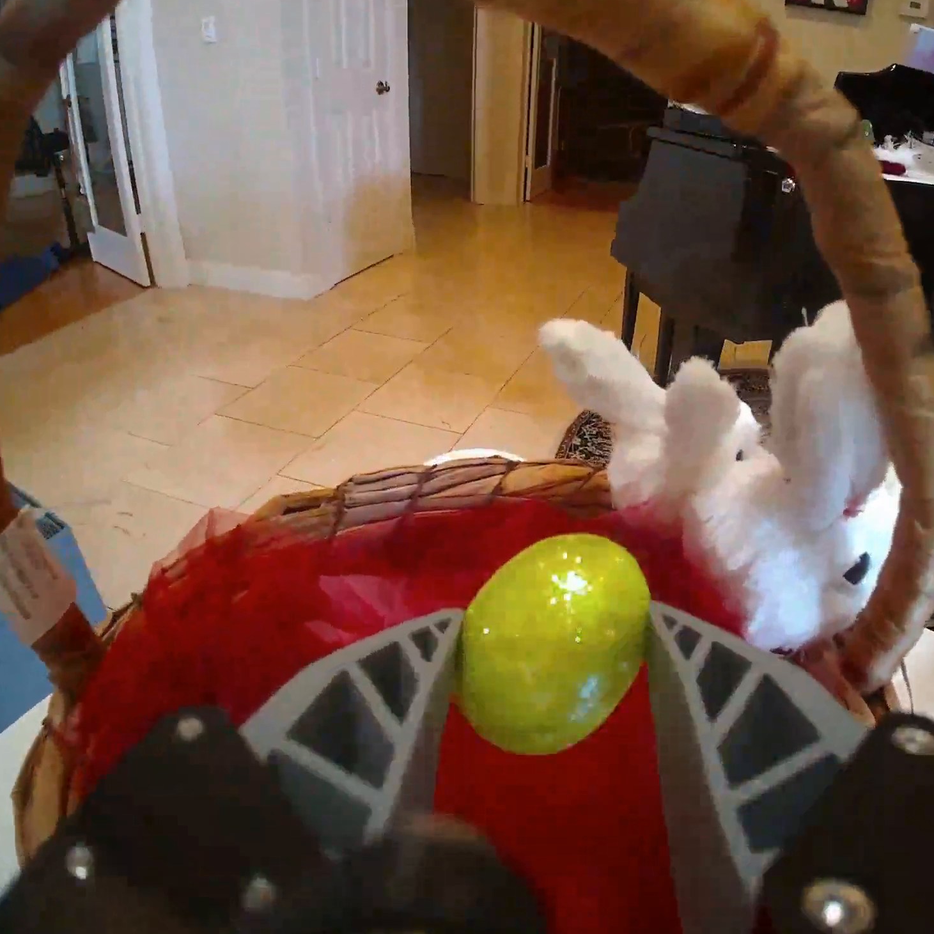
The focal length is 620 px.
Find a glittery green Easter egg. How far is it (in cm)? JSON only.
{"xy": [554, 642], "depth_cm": 11.2}
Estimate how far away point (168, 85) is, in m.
2.475
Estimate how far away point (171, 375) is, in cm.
215.0
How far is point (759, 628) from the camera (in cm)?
16.9
